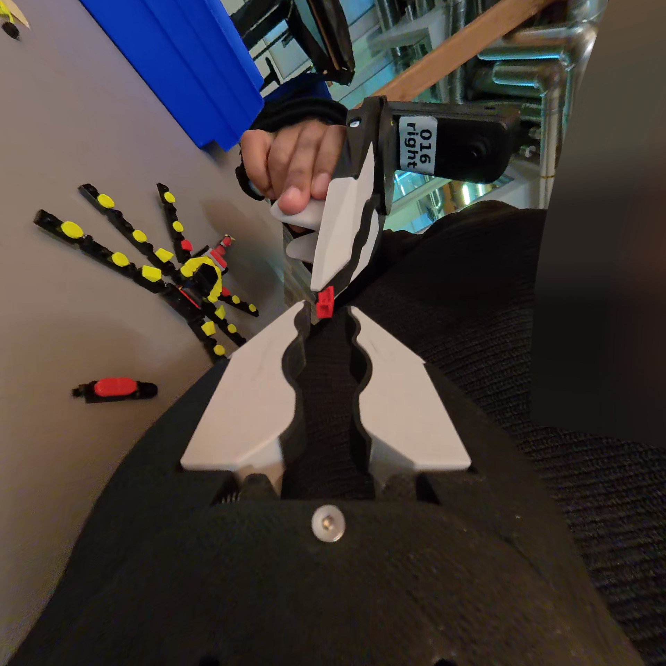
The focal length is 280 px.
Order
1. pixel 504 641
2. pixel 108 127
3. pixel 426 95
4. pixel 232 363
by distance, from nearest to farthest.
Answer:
pixel 504 641, pixel 232 363, pixel 108 127, pixel 426 95

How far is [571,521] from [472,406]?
5.12 inches

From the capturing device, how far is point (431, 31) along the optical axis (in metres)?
3.114

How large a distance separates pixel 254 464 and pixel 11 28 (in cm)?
29.8

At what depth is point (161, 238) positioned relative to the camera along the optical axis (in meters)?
0.213

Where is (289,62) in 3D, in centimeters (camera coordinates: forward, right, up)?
(453.1, -70.6, 439.0)

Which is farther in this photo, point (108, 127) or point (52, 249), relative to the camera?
point (108, 127)

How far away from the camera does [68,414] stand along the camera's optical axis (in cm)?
11.3

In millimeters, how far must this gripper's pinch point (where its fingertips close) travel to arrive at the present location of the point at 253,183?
144

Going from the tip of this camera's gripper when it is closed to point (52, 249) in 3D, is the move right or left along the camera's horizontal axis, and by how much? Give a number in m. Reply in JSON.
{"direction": "left", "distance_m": 0.138}

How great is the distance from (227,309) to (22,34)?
0.214 m

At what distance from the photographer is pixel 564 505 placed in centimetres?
14.8

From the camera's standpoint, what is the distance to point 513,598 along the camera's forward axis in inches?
1.65

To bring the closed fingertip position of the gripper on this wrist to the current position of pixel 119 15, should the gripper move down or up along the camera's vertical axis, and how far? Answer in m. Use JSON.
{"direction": "up", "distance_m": 0.290}

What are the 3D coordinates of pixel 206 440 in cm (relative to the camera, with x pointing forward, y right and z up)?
(6.9, -3.1, -2.6)

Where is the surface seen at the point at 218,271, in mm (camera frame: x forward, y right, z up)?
(226, -93, 50)

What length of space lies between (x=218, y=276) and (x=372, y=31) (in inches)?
275.29

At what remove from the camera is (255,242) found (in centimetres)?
38.4

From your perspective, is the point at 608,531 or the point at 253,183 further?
the point at 253,183

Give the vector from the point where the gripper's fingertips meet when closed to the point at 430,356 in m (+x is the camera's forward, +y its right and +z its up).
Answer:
(0.072, 0.079, -0.033)

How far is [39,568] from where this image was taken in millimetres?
89

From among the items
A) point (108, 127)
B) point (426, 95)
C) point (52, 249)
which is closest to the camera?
point (52, 249)

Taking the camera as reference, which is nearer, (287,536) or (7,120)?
(287,536)

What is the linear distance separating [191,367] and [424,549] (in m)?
0.174

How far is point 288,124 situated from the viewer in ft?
0.696

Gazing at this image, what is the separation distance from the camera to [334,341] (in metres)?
0.262

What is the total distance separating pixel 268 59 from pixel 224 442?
2568 mm
